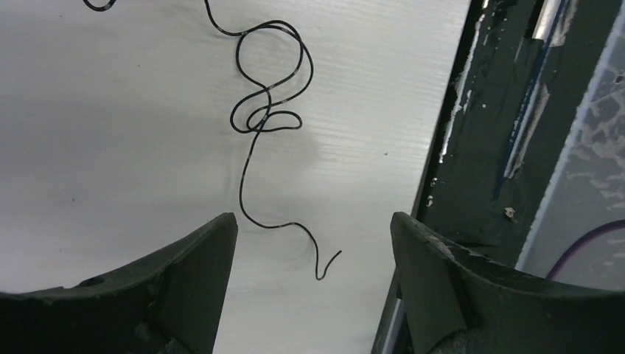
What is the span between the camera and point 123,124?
0.156m

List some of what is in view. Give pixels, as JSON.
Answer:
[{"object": "single loose black wire", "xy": [268, 96]}]

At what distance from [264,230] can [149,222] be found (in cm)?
6.6

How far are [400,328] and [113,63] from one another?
0.906ft

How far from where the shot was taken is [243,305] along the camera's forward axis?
0.216 metres

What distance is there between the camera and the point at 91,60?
14.3cm

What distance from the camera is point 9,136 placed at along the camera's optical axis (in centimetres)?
14.4

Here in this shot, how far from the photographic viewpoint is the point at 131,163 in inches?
6.44

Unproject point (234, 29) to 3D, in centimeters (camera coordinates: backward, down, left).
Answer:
(-15.7, -7.3, 4.1)

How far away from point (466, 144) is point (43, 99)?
24.5 centimetres

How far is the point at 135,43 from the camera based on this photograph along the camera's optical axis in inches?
5.76

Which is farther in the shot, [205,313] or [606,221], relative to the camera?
[606,221]

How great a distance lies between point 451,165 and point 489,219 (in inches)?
2.60

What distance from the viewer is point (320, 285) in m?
0.230

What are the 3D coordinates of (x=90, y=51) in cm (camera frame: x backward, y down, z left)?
(-14.2, -5.7, 10.2)

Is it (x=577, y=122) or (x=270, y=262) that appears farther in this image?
(x=577, y=122)

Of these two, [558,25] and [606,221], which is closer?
[558,25]

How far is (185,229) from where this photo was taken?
0.184m
